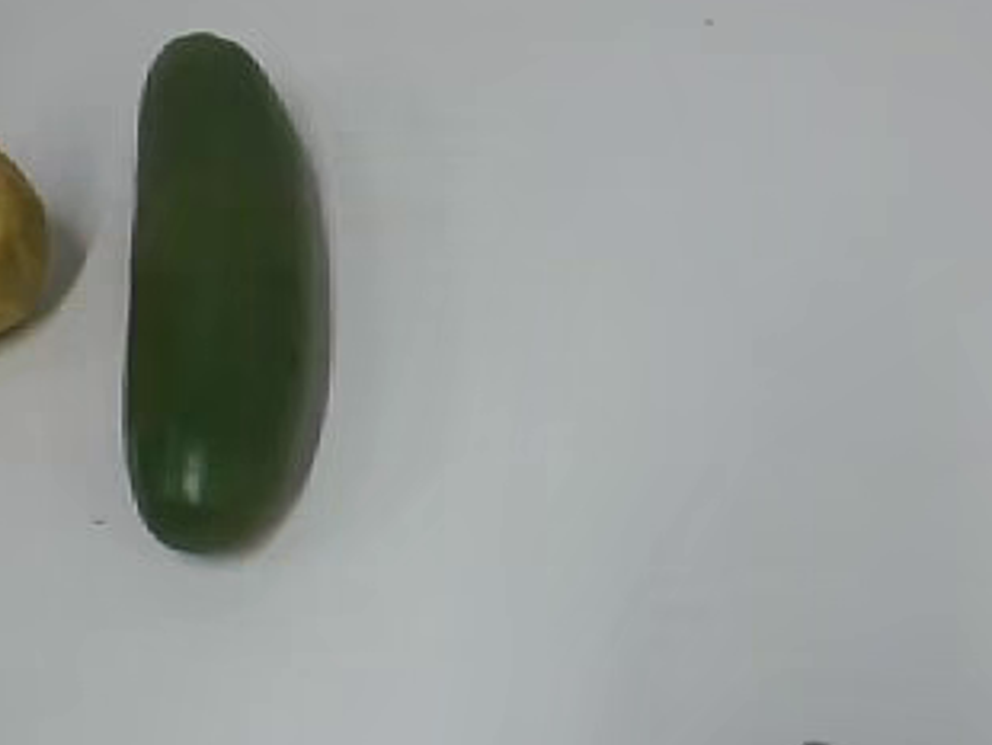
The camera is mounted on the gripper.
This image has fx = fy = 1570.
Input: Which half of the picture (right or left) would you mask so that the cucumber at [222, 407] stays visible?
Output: right
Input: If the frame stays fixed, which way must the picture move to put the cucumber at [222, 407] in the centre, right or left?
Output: right
